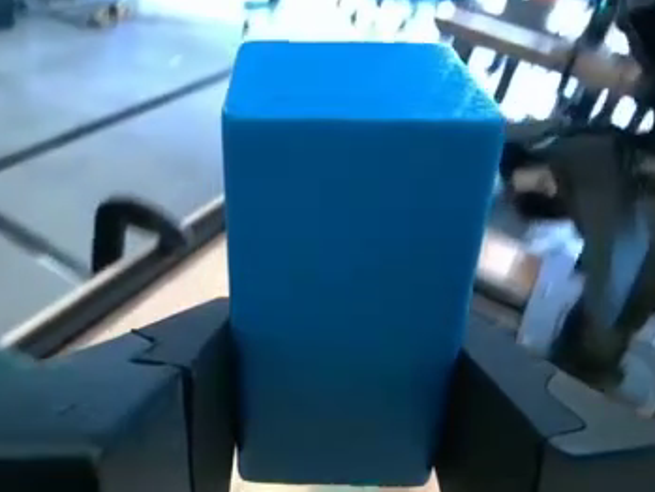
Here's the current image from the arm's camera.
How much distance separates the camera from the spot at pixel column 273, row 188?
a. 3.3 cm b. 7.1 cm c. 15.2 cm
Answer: b. 7.1 cm
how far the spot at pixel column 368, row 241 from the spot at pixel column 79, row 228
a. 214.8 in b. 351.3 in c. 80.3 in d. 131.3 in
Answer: c. 80.3 in
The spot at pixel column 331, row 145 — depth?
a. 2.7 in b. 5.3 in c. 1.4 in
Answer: a. 2.7 in
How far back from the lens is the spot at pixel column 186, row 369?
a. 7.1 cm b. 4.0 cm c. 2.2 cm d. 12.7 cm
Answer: a. 7.1 cm
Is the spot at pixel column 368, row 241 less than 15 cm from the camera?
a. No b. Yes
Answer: b. Yes
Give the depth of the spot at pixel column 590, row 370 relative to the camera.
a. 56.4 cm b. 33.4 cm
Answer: a. 56.4 cm
